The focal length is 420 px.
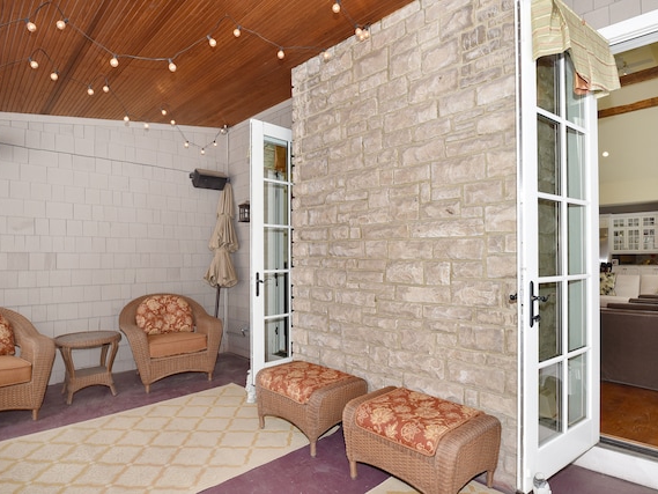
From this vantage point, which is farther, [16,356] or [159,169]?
[159,169]

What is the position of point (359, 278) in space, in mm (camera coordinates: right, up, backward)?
(235, -242, -3212)

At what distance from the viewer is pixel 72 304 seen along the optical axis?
471 centimetres

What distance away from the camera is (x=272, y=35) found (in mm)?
3226

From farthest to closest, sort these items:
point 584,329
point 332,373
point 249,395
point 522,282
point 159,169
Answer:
point 159,169
point 249,395
point 332,373
point 584,329
point 522,282

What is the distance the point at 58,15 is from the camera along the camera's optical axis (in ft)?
9.09

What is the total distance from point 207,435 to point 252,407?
61 centimetres

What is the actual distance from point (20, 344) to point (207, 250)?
2.34 meters

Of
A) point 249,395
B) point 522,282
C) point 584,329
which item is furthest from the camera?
point 249,395

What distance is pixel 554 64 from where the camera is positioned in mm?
2381

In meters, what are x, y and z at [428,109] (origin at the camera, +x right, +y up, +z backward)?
(0.67, 0.92, -2.76)

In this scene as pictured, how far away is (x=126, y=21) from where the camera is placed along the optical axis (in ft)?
9.49

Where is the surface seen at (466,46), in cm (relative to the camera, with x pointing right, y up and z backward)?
(85, 123, -253)

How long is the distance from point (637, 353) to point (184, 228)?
5277 mm

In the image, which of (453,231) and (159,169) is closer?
(453,231)

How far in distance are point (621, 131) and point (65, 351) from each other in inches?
340

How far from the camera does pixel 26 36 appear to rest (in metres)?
2.99

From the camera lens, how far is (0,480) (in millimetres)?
2537

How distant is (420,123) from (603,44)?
110cm

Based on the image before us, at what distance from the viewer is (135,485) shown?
2436 millimetres

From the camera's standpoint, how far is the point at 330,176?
11.5 feet

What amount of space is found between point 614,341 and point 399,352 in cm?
259

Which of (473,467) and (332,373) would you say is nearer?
(473,467)
